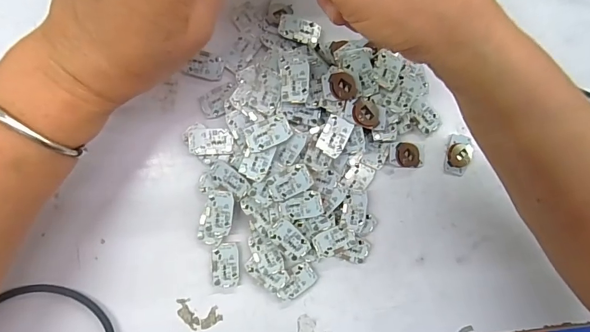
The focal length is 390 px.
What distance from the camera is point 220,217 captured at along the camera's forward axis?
261mm

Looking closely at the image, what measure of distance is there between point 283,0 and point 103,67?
5.76 inches

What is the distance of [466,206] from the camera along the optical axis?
0.292 metres

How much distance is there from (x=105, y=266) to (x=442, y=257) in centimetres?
24.1

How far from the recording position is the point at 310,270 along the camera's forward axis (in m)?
0.272

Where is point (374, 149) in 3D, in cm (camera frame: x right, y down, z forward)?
(5.8, -1.2, 28.1)

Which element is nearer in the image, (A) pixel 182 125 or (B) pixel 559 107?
(B) pixel 559 107

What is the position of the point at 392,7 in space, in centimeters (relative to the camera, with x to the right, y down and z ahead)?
(4.3, -7.0, 16.9)

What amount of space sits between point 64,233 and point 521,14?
1.236ft

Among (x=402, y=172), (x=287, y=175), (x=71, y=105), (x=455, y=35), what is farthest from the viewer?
(x=402, y=172)

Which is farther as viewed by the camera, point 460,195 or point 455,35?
point 460,195

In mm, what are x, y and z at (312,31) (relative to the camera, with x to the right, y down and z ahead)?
(12, -96, 275)

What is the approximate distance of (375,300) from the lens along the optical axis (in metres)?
0.284

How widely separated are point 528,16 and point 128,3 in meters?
0.297

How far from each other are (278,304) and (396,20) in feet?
0.657

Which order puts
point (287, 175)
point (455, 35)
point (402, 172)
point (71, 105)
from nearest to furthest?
point (455, 35), point (71, 105), point (287, 175), point (402, 172)

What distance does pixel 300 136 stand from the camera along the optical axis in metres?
0.255

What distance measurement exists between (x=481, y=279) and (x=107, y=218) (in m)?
0.275

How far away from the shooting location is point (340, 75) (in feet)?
0.817

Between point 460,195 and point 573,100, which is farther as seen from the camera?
point 460,195

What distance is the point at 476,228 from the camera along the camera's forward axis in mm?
292

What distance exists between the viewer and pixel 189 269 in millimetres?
269

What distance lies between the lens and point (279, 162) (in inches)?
10.21
